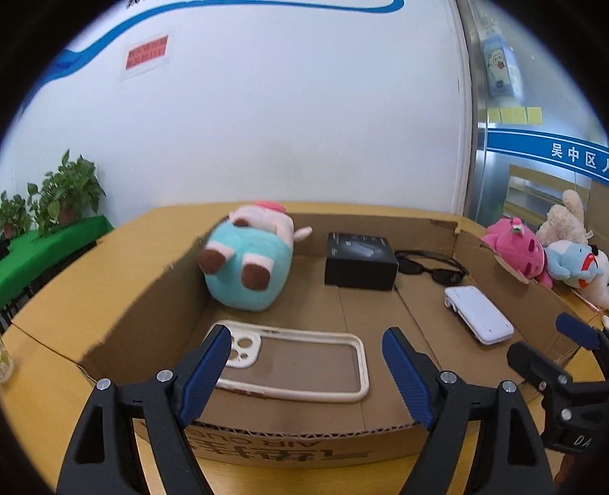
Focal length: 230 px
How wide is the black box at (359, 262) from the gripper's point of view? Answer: 97 mm
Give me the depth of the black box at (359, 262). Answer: 304 mm
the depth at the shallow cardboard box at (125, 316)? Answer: 126 mm
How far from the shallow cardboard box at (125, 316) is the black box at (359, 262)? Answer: 269 mm
